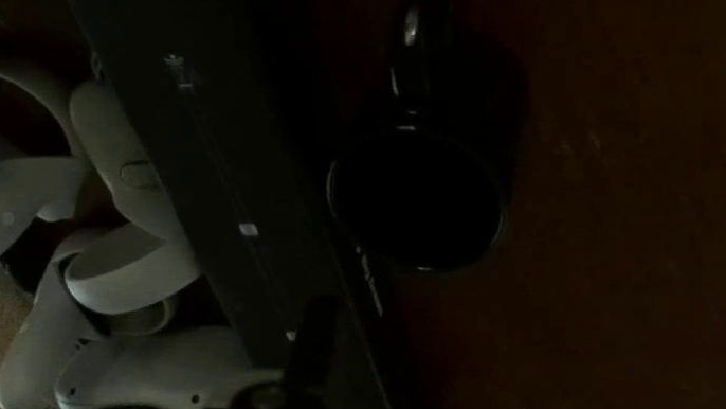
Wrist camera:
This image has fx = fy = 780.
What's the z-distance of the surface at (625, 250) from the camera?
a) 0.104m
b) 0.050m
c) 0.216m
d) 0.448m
d)
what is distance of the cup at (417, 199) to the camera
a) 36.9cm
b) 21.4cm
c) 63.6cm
a)
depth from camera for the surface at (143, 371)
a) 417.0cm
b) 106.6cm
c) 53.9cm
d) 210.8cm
c)
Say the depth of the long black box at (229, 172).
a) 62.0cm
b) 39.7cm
b)
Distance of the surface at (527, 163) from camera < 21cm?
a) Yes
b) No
b)
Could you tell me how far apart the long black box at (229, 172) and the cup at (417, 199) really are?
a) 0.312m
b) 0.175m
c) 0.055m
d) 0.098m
d)
